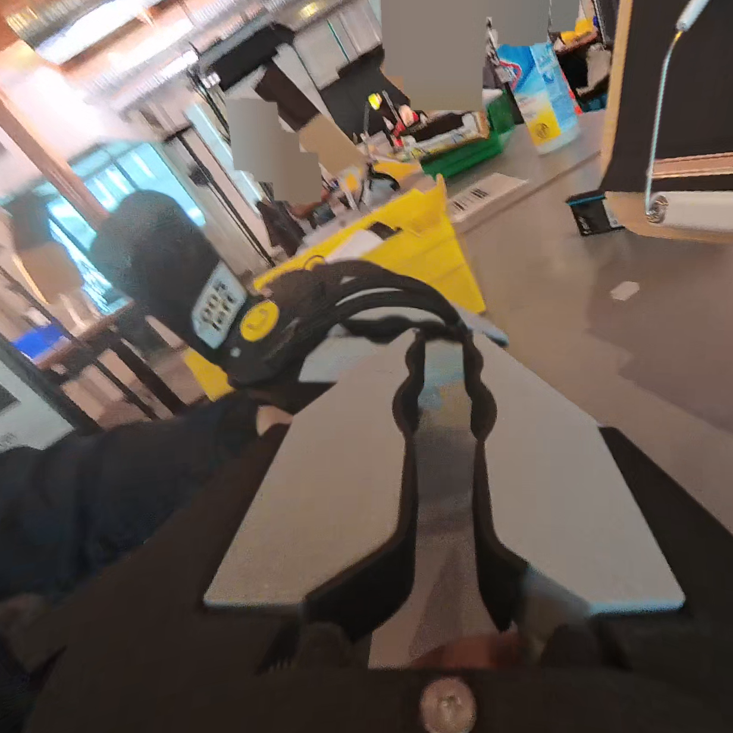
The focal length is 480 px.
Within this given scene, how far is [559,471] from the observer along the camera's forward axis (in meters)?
0.080

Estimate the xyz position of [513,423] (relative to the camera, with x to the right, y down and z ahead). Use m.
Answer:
(0.030, 0.011, 0.092)

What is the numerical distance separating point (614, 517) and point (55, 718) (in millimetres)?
75

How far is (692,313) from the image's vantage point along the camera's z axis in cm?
26.7

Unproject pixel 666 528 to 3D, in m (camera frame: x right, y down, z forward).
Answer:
(0.047, 0.025, 0.067)

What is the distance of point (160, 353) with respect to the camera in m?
4.556

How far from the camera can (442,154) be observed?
3.725ft

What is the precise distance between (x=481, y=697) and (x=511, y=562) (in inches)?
0.81

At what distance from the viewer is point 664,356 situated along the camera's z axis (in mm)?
253

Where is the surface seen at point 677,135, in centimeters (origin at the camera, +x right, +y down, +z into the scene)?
(14.2, -10.5, 19.9)

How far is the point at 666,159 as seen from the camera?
0.207m

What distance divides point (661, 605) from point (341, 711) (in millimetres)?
42

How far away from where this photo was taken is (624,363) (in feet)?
0.879

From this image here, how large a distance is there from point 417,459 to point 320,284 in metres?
0.128

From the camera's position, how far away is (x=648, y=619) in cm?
5.6

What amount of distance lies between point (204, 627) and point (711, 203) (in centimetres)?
20.6

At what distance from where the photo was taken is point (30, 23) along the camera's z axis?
3996mm
